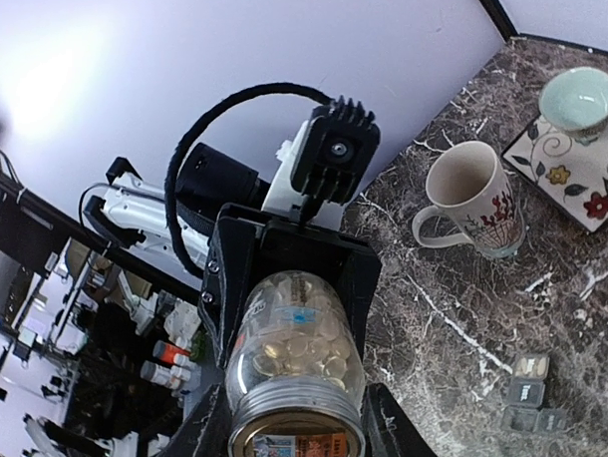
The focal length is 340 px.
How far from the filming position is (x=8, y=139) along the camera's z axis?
1.771 ft

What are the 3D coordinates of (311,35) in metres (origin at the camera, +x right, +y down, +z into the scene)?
(0.016, -0.368, 0.582)

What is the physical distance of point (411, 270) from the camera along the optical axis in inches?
20.06

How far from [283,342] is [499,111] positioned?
1.962 ft

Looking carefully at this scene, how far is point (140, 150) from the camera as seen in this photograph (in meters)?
0.63

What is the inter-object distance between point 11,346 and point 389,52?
376.4cm

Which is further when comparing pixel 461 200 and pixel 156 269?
pixel 156 269

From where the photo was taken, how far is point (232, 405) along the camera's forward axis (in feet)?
0.31

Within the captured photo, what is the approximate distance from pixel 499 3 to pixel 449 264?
0.60 m

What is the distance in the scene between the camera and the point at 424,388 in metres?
0.39

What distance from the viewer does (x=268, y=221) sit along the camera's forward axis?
0.21 meters

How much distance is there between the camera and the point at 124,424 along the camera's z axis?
242.2 cm

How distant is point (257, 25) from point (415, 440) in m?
0.66

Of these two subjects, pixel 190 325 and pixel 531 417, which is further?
pixel 190 325

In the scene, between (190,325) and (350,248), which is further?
(190,325)

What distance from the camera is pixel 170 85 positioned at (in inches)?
22.80

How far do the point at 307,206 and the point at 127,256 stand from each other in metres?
0.69

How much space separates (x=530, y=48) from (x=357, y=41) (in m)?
0.36

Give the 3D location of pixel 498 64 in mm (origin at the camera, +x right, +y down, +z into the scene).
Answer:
(407, -339, 575)

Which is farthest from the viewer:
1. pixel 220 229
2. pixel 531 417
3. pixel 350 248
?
pixel 531 417

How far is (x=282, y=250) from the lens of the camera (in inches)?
7.65

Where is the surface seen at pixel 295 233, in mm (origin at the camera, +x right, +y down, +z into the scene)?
(-5, 3, 193)

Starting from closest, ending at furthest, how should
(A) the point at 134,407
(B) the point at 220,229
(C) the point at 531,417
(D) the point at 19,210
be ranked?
1. (B) the point at 220,229
2. (C) the point at 531,417
3. (D) the point at 19,210
4. (A) the point at 134,407
